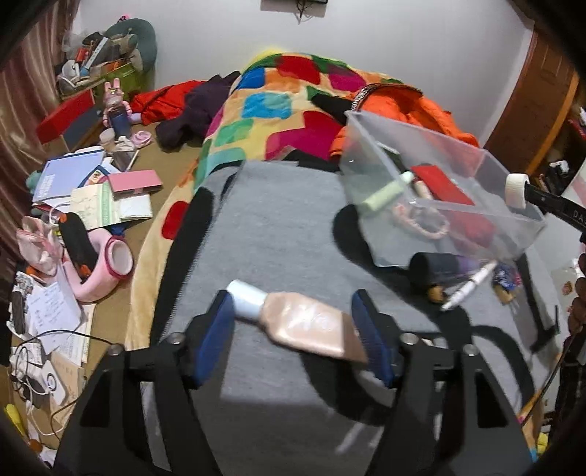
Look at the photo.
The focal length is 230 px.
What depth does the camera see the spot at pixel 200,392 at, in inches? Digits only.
3.9
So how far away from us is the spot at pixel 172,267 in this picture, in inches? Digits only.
6.4
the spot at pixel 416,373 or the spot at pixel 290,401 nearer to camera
spot at pixel 416,373
